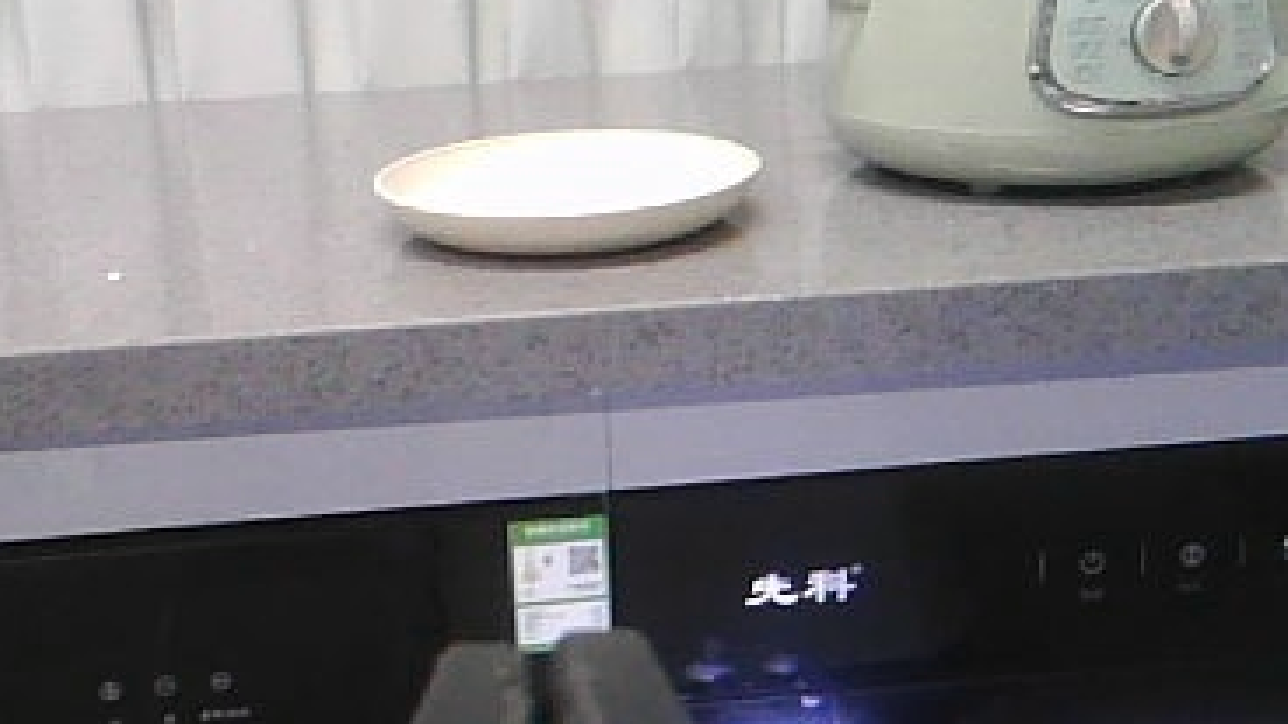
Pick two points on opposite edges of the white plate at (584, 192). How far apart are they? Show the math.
Physical size ≈ 19.0 cm
Edges: (376, 192), (743, 192)
Apparent size = 743 - 376 = 367 px
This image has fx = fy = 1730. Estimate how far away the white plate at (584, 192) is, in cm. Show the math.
Depth = focal length × physical size / apparent size = 1730 × 19.0 / 367 = 89.6 cm
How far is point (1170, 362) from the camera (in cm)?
76.8
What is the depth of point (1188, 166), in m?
0.853
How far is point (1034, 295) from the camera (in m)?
0.746
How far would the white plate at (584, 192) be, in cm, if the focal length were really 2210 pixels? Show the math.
Depth = focal length × physical size / apparent size = 2210 × 19.0 / 367 = 114.4 cm
